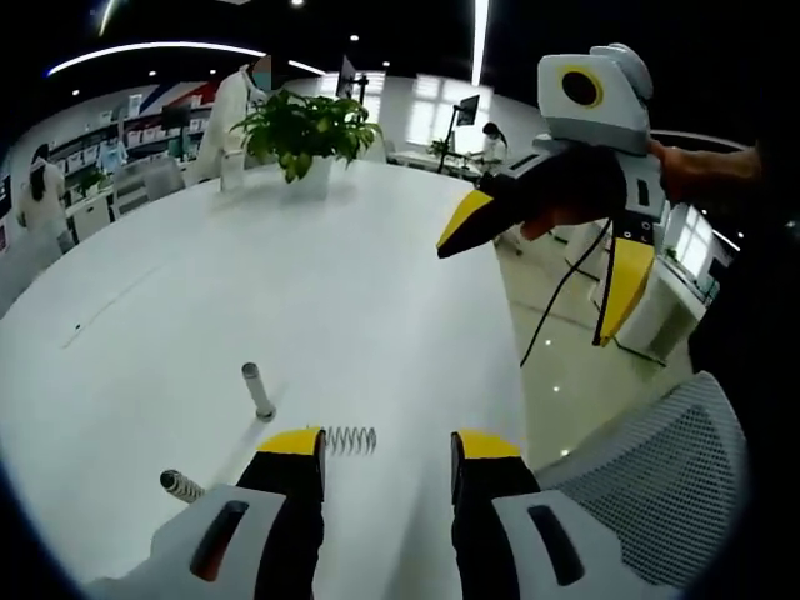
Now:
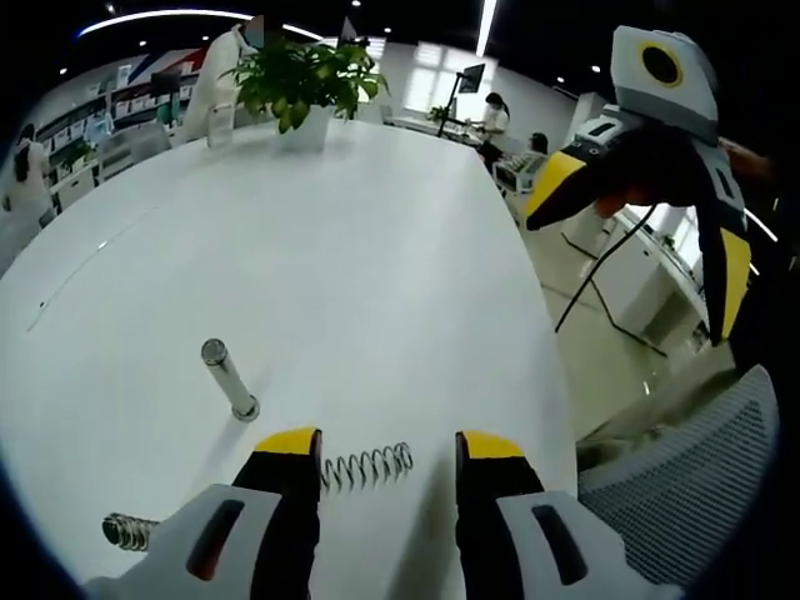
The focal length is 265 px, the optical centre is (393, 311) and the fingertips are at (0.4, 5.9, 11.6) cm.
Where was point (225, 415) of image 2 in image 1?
[250, 417]
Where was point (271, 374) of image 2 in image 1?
[285, 388]
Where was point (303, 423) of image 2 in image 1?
[314, 422]
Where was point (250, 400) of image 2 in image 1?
[270, 406]
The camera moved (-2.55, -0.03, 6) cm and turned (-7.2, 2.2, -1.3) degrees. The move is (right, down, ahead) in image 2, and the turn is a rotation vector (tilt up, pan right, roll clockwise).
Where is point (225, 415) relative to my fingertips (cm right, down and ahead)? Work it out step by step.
Same point in image 1: (250, 417)
Lens distortion: noticeable, but triangulation still works here
Corrected for the turn = (250, 417) rotated by (7.2, -2.2, 1.3) degrees = (241, 379)
Disparity in y = 379 − 415 = -36 px
Pixels from centre = 379 − 311 = 68 px
Depth = (focal length × move down − pixels from centre × move ahead) ÷ disparity = (265 × (-0.03) − 68 × 6) ÷ (-36) = (-7.95 − 408) ÷ (-36) = -415.95 ÷ (-36) = 11.6 cm
Right of the camera ≈ -9.2 cm
Down from the camera ≈ 5.7 cm
Offset = (right, down, depth) − fingertips = (-9.2, 5.7, 11.6) − (0.4, 5.9, 11.6) = (-9.6, -0.2, 0.0) cm
Between the fingers? no
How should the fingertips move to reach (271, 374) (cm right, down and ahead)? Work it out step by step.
Same point in image 1: (285, 388)
Lens distortion: too large to triangulate
Depth by eye ≈ 14.7 cm
Right of the camera ≈ -7.4 cm
Down from the camera ≈ 3.8 cm
Offset = (right, down, depth) − fingertips = (-7.4, 3.8, 14.7) − (0.4, 5.9, 11.6) = (-7.8, -2.1, 3.1) cm
Between the fingers? no
